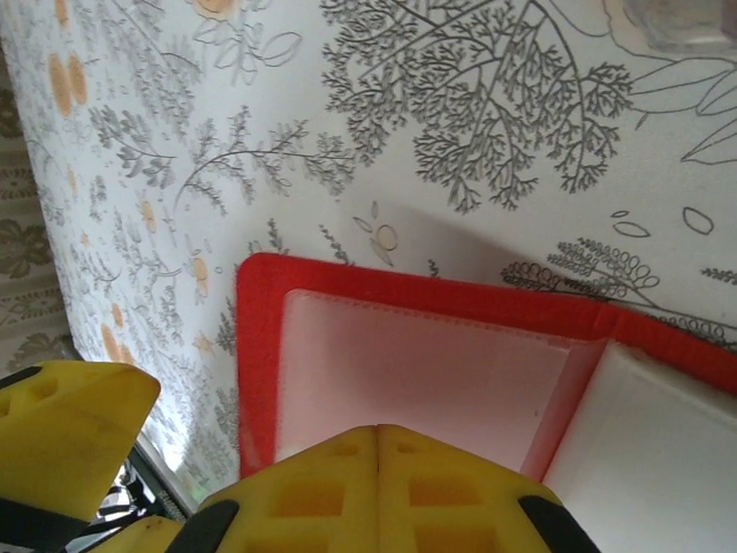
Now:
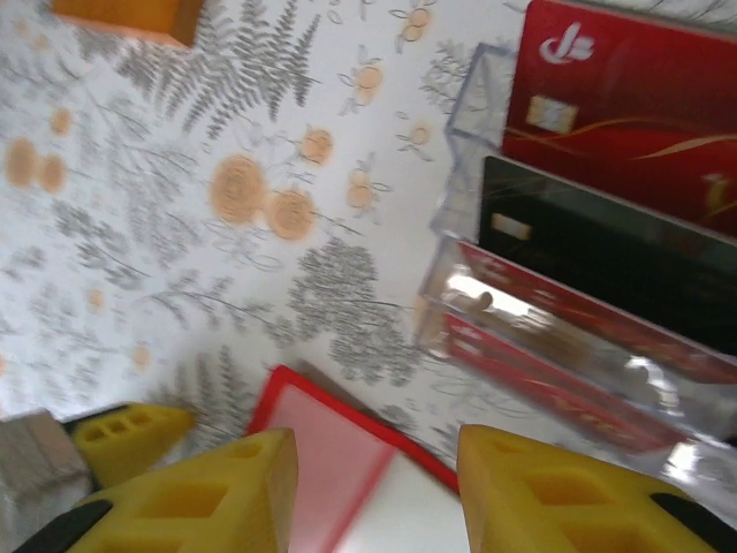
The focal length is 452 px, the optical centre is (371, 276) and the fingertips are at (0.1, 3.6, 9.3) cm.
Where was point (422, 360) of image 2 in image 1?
[635, 94]
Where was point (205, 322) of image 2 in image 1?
[241, 193]
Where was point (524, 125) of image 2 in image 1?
out of view
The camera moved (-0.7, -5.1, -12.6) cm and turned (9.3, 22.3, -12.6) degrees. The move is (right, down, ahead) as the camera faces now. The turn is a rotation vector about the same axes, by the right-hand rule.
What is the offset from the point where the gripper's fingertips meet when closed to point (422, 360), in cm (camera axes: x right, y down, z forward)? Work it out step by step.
Match in image 1: (635, 94)
Lens distortion: small
With the camera's turn undone = (635, 94) rotated by (-9.3, -22.3, 12.6) degrees = (449, 226)
Parallax in y = 226 - 360 = -134 px
Pixels from centre = 226 - 276 = -50 px
Depth = (focal length * move down - pixels from centre * move ahead) / parallax = (452 * (-5.1) - (-50) * (-12.6)) / (-134) = (-2305.2 - 630) / (-134) = -2935.2 / (-134) = 21.9 cm
Right of the camera = (x - centre x) * depth / focal length = (422 - 371) * 21.9 / 452 = 2.5 cm
Down from the camera = (y - centre y) * depth / focal length = (360 - 276) * 21.9 / 452 = 4.1 cm
Offset = (right, down, depth) - fingertips = (2.5, 4.1, 21.9) - (0.1, 3.6, 9.3) = (2.4, 0.5, 12.6) cm
Between the fingers? no
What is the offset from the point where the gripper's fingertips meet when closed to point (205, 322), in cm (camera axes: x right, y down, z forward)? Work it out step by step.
Match in image 1: (241, 193)
Lens distortion: small
With the camera's turn undone = (241, 193) rotated by (-9.3, -22.3, 12.6) degrees = (41, 205)
Parallax in x = 41 - 205 = -164 px
Pixels from centre = 41 - 371 = -330 px
Depth = (focal length * move right - pixels from centre * move ahead) / parallax = (452 * (-0.7) - (-330) * (-12.6)) / (-164) = (-316.4 - 4158) / (-164) = -4474.4 / (-164) = 27.3 cm
Right of the camera = (x - centre x) * depth / focal length = (205 - 371) * 27.3 / 452 = -10.0 cm
Down from the camera = (y - centre y) * depth / focal length = (322 - 276) * 27.3 / 452 = 2.8 cm
Offset = (right, down, depth) - fingertips = (-10.0, 2.8, 27.3) - (0.1, 3.6, 9.3) = (-10.1, -0.8, 18.0) cm
Between the fingers? no
